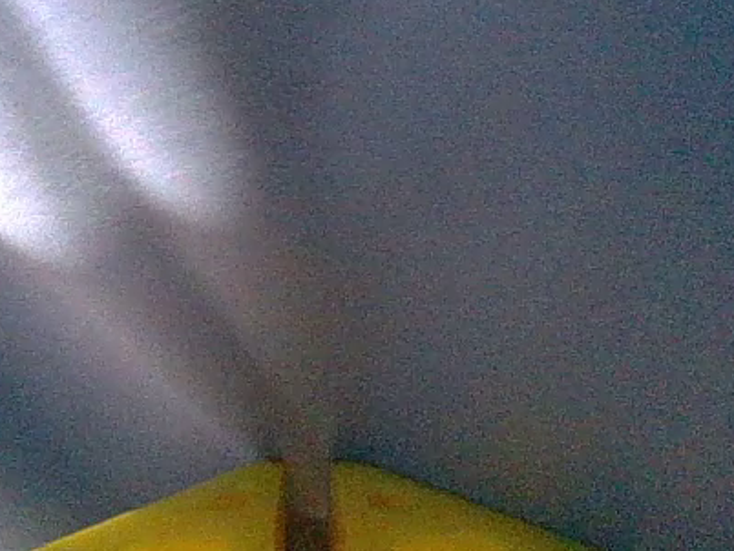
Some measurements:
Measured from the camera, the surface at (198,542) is 7 centimeters away.
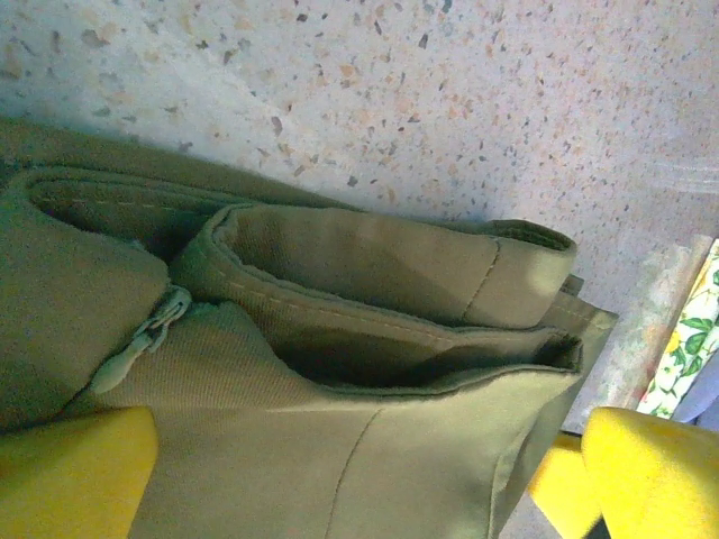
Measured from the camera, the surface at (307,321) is 9 centimeters away.
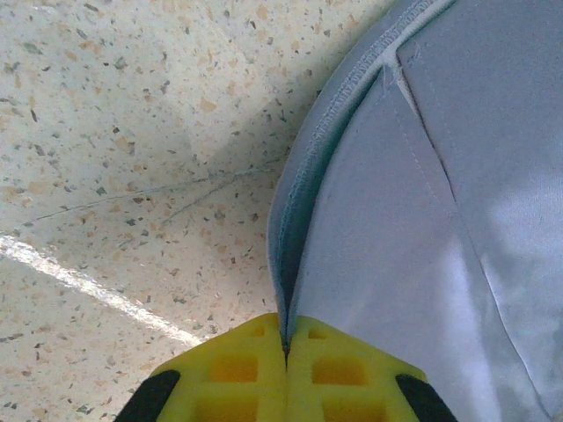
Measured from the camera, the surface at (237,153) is 12 centimeters away.
